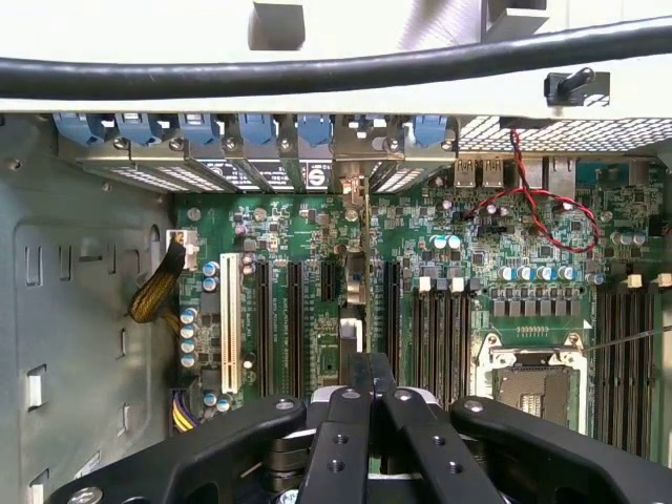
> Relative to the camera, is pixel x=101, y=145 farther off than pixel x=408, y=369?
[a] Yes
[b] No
[b]
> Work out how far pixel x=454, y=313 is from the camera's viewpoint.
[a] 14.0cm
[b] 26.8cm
[b]
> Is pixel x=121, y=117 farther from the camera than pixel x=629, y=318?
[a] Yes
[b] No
[b]
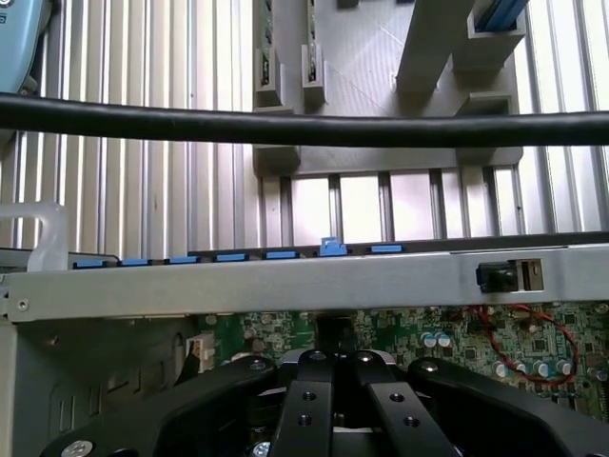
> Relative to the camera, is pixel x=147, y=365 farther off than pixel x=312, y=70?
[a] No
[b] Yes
[a]
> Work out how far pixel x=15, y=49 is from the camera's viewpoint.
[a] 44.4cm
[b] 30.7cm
[b]
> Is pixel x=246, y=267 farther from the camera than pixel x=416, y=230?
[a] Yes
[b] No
[b]
